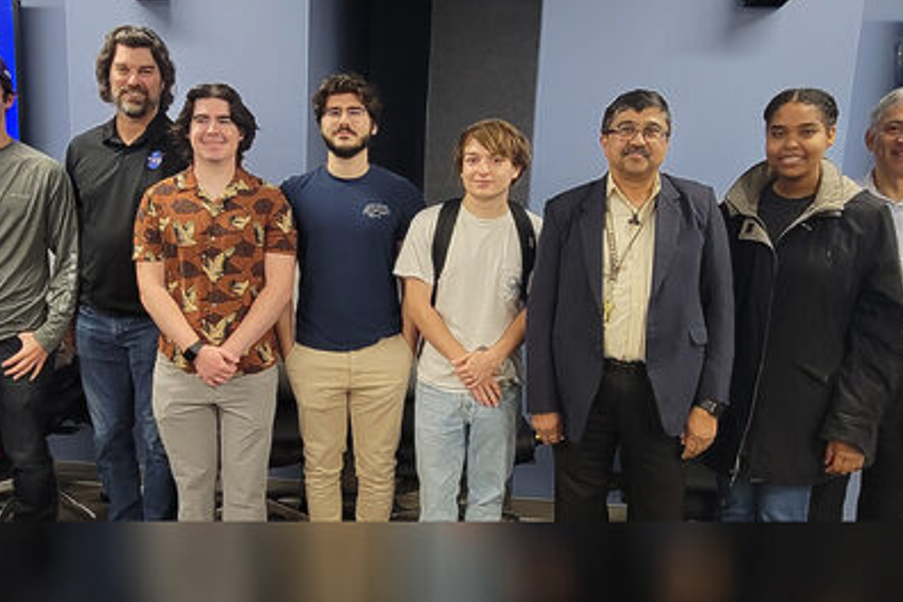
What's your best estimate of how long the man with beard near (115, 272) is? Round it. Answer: 1.7 m
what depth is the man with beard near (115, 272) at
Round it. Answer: 2.9 m
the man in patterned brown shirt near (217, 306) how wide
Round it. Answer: 0.5 m
